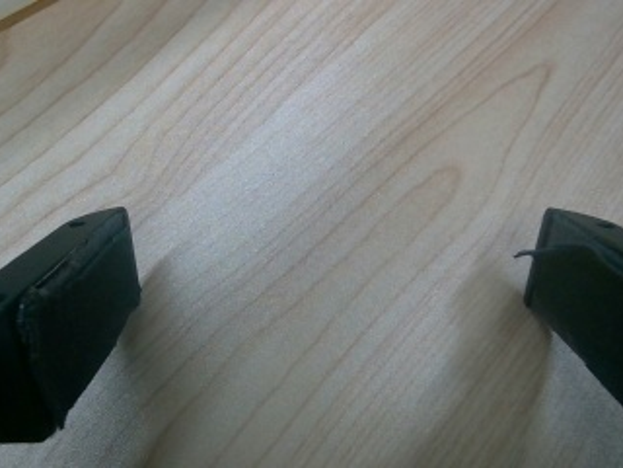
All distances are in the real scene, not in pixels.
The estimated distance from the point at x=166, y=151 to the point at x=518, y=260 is 9.4 cm.
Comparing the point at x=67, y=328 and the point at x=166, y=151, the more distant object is the point at x=166, y=151.
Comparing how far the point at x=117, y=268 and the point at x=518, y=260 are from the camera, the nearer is the point at x=117, y=268.
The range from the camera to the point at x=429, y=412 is 8.9 cm.
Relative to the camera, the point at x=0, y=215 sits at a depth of 10.4 cm.
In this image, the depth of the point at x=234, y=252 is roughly 10.1 cm.
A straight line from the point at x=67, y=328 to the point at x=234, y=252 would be 4.4 cm long.
